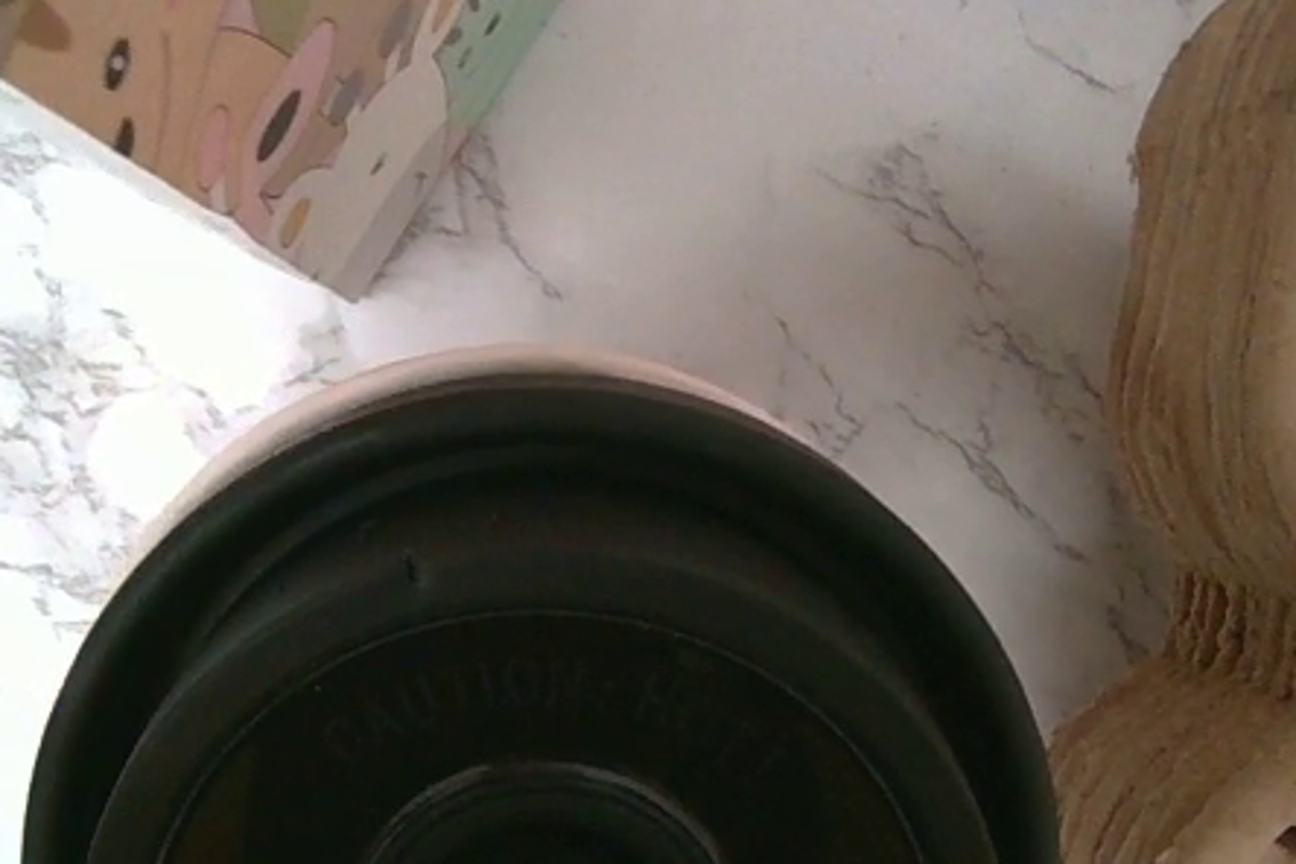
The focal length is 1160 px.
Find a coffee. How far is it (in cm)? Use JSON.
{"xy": [547, 792], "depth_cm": 7.8}
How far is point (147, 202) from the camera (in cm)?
21.8
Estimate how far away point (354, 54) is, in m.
0.14
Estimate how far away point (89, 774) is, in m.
0.09
